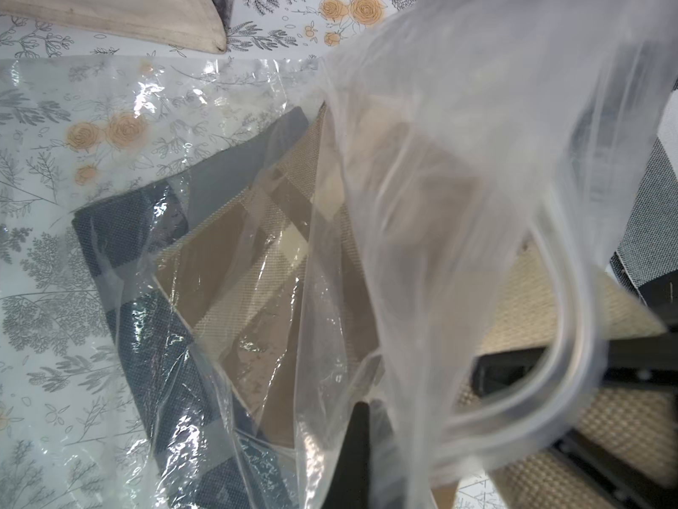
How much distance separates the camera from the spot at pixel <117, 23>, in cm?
Depth: 31.4 cm.
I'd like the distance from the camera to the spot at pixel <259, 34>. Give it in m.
Depth: 0.330 m.
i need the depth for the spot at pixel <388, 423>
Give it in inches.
Maybe 3.3 in.
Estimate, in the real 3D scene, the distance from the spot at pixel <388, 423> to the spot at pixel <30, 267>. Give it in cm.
I get 35.6 cm.
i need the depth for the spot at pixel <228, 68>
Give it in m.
0.322 m.
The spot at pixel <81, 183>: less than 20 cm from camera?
no
